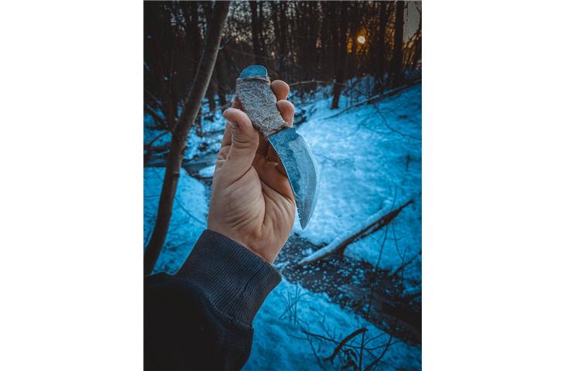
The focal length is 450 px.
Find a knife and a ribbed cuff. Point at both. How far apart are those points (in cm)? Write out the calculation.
Knife: pixel (280, 137), depth: about 49.8 cm
Ribbed cuff: pixel (230, 276), depth: about 47.2 cm
Difference in the image plane: about 15.9 cm
Depth difference = 49.8 - 47.2 = 2.6 cm
Distance = sqrt(difference in the image plane^2 + depth difference^2) = sqrt(15.9^2 + 2.6^2) = 16.1 cm
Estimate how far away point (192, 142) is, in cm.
62.8
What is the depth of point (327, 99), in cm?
61.1
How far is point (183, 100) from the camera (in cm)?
62.2
